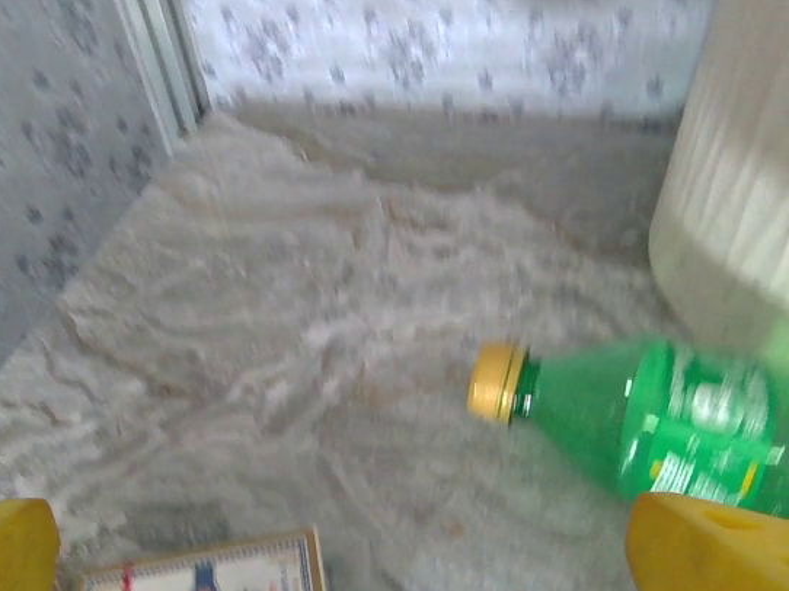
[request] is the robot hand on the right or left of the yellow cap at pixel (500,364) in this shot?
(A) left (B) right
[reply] (A) left
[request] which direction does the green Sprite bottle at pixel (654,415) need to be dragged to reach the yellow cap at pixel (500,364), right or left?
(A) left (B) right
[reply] (A) left
